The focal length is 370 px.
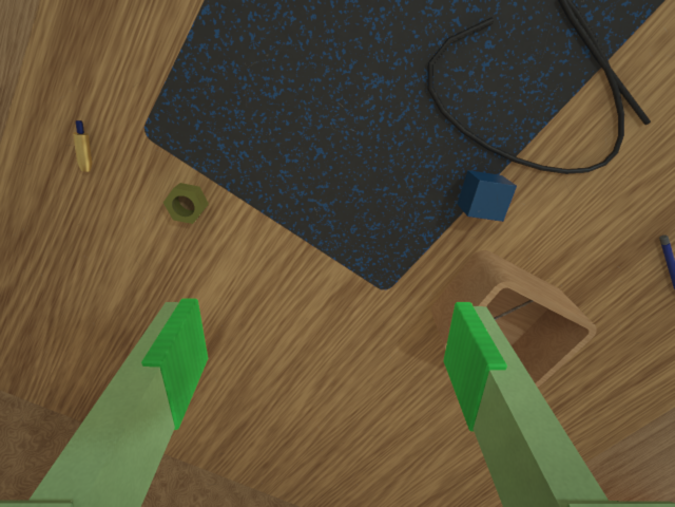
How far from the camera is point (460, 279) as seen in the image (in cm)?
39.2

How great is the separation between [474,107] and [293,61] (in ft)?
0.518

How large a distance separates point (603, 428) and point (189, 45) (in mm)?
670

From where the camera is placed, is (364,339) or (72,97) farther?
(364,339)

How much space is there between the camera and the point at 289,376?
46.9cm

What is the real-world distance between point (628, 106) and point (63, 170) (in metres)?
0.510

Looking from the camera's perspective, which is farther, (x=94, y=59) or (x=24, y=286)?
(x=24, y=286)

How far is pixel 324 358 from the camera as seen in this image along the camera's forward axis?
0.456 m

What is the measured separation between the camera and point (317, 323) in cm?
43.1

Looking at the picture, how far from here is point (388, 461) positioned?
54.7cm

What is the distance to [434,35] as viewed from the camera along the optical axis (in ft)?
0.979

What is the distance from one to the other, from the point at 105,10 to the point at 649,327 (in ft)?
2.053

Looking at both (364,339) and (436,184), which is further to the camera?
(364,339)

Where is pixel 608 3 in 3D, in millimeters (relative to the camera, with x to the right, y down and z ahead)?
(209, -193, 289)

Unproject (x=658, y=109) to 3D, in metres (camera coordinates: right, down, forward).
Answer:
(0.279, -0.125, 0.325)

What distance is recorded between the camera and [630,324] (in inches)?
17.05

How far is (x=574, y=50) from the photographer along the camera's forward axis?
303 millimetres
